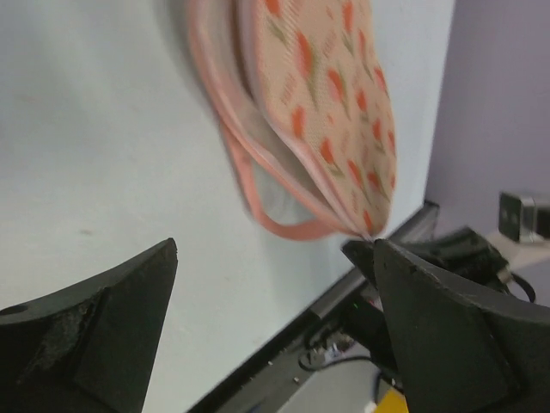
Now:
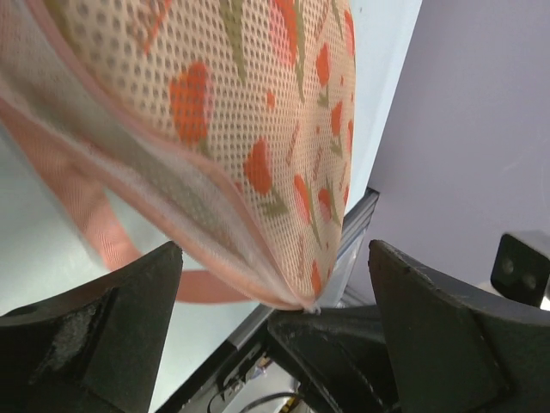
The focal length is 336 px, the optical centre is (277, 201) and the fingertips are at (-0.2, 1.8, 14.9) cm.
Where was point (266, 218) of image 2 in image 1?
[334, 175]
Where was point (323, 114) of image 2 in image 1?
[366, 127]
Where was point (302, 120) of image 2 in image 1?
[351, 132]
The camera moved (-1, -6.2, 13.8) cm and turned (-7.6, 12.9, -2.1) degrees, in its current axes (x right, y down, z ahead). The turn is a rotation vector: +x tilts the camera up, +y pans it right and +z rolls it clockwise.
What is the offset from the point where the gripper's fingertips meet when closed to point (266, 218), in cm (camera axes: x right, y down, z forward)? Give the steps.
Same point in image 1: (334, 175)
Lens distortion: small
Without the rotation = (334, 175) rotated by (7.6, -12.9, 2.1) degrees = (260, 131)
Parallax in y = 131 - 218 = -87 px
Pixels from centre = 131 - 201 = -70 px
Depth = (focal length * move down - pixels from centre * move ahead) / parallax = (336 * (-6.2) - (-70) * 13.8) / (-87) = (-2083.2 - (-966)) / (-87) = -1117.2 / (-87) = 12.8 cm
Right of the camera = (x - centre x) * depth / focal length = (266 - 277) * 12.8 / 336 = -0.4 cm
Down from the camera = (y - centre y) * depth / focal length = (218 - 201) * 12.8 / 336 = 0.6 cm
Offset = (right, down, depth) - fingertips = (-0.4, 0.6, 12.8) - (-0.2, 1.8, 14.9) = (-0.2, -1.2, -2.1) cm
Would the fingertips close on that exact spot? no
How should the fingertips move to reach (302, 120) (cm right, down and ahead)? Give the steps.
Same point in image 1: (351, 132)
Lens distortion: small
Without the rotation = (351, 132) rotated by (7.6, -12.9, 2.1) degrees = (279, 88)
Parallax in y = 88 - 120 = -32 px
Pixels from centre = 88 - 201 = -113 px
Depth = (focal length * move down - pixels from centre * move ahead) / parallax = (336 * (-6.2) - (-113) * 13.8) / (-32) = (-2083.2 - (-1559.4)) / (-32) = -523.8 / (-32) = 16.4 cm
Right of the camera = (x - centre x) * depth / focal length = (302 - 277) * 16.4 / 336 = 1.2 cm
Down from the camera = (y - centre y) * depth / focal length = (120 - 201) * 16.4 / 336 = -4.0 cm
Offset = (right, down, depth) - fingertips = (1.2, -4.0, 16.4) - (-0.2, 1.8, 14.9) = (1.4, -5.8, 1.5) cm
Would the fingertips close on that exact spot? no
